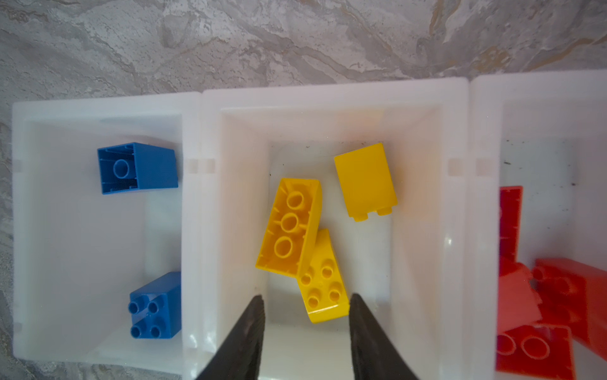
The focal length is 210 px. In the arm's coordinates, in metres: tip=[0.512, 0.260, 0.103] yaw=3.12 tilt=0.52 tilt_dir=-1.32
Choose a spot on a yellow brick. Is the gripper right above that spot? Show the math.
Yellow brick: at (289, 238)
Spot straight below the gripper: (316, 262)
Error right in the image ≈ -0.012 m
Error up in the image ≈ 0.023 m
Image right, in the arm's axes = (cos(yaw), sin(yaw)) = (cos(3.12), sin(3.12)) = (-1.000, 0.022)
Image up, in the arm's axes = (-sin(yaw), cos(yaw)) = (-0.022, -1.000)
Move = error right * image right + error up * image up = -0.012 * (-1.000, 0.022) + 0.023 * (-0.022, -1.000) = (0.011, -0.023) m
New position = tip + move = (0.512, 0.260) + (0.011, -0.023) = (0.523, 0.237) m
Distance to move = sqrt(0.011^2 + (-0.023)^2) = 0.025 m
Lined up (within 0.02 m)? 0.025 >= 0.02, so no
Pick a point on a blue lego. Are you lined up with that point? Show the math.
Blue lego: at (136, 167)
Spot straight below the gripper: (316, 262)
Error right in the image ≈ -0.125 m
Error up in the image ≈ 0.065 m
Image right, in the arm's axes = (cos(yaw), sin(yaw)) = (cos(3.12), sin(3.12)) = (-1.000, 0.022)
Image up, in the arm's axes = (-sin(yaw), cos(yaw)) = (-0.022, -1.000)
Move = error right * image right + error up * image up = -0.125 * (-1.000, 0.022) + 0.065 * (-0.022, -1.000) = (0.124, -0.068) m
New position = tip + move = (0.512, 0.260) + (0.124, -0.068) = (0.636, 0.192) m
Distance to move = sqrt(0.124^2 + (-0.068)^2) = 0.141 m
Lined up (within 0.02 m)? 0.141 >= 0.02, so no
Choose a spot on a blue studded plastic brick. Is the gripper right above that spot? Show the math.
Blue studded plastic brick: at (154, 306)
Spot straight below the gripper: (316, 262)
Error right in the image ≈ -0.116 m
Error up in the image ≈ -0.030 m
Image right, in the arm's axes = (cos(yaw), sin(yaw)) = (cos(3.12), sin(3.12)) = (-1.000, 0.022)
Image up, in the arm's axes = (-sin(yaw), cos(yaw)) = (-0.022, -1.000)
Move = error right * image right + error up * image up = -0.116 * (-1.000, 0.022) + (-0.030) * (-0.022, -1.000) = (0.117, 0.027) m
New position = tip + move = (0.512, 0.260) + (0.117, 0.027) = (0.629, 0.287) m
Distance to move = sqrt(0.117^2 + 0.027^2) = 0.120 m
Lined up (within 0.02 m)? 0.120 >= 0.02, so no
